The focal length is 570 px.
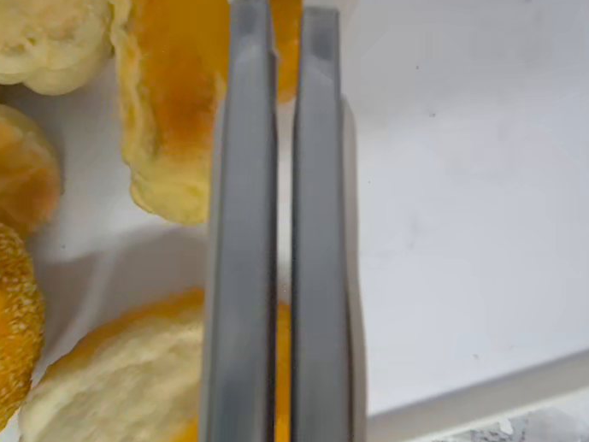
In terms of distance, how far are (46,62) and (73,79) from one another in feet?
0.046

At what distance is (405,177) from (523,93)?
5.6 centimetres

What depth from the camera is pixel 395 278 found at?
0.244 meters

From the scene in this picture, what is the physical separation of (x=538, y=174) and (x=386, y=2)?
91 mm

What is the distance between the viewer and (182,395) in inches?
8.00

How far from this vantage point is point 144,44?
222 mm

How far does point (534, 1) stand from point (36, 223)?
23.6 centimetres

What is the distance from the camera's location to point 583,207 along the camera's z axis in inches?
8.95

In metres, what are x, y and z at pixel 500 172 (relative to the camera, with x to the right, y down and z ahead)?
(0.082, -0.019, 0.234)

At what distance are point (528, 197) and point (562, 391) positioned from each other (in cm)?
7.1

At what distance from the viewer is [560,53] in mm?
230

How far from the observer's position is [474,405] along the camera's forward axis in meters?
0.236

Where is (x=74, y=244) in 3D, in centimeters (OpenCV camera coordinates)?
(-10.9, 1.0, 27.9)

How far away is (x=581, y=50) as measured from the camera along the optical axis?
0.748ft

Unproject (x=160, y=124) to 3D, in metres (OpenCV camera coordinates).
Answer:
(-0.053, -0.036, 0.222)

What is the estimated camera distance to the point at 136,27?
22.4 cm

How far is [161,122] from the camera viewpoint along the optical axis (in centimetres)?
22.2
